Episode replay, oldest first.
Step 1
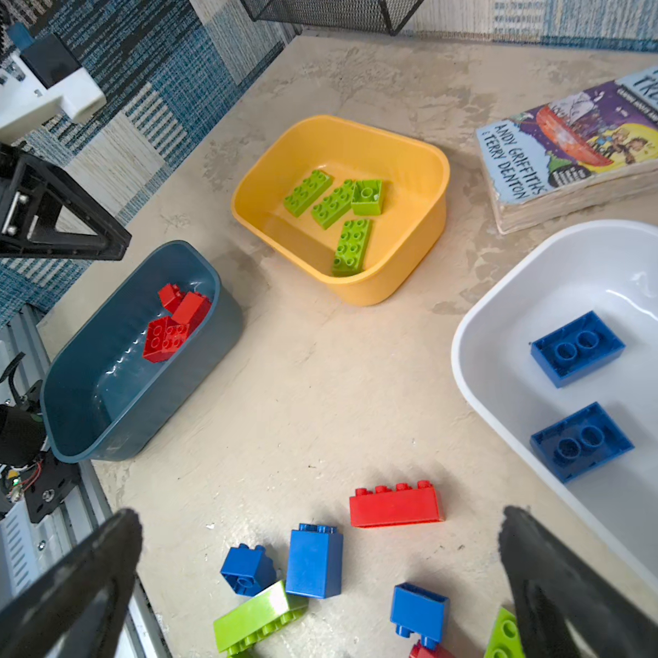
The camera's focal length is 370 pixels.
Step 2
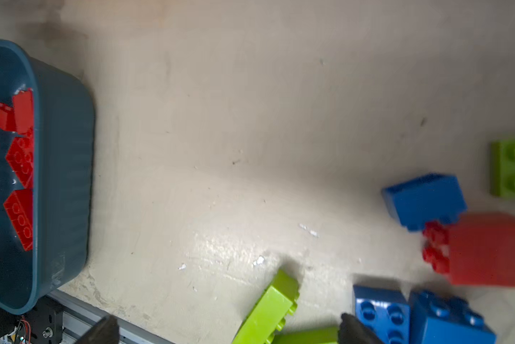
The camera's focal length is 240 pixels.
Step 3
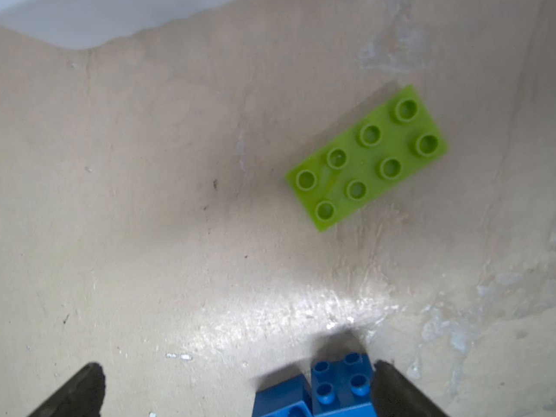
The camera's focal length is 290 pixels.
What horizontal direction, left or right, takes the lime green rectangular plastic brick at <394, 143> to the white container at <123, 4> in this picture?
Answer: left
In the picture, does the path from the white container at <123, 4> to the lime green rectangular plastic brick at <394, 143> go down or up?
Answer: down
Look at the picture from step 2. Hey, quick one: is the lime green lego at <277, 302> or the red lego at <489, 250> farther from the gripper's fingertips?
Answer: red lego
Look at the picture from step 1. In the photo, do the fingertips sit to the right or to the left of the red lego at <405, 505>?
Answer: left
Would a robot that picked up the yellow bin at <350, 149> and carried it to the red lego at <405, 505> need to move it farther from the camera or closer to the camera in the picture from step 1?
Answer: closer
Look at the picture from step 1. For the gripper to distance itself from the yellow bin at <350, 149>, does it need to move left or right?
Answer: left
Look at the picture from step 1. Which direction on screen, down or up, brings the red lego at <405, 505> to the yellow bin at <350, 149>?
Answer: up
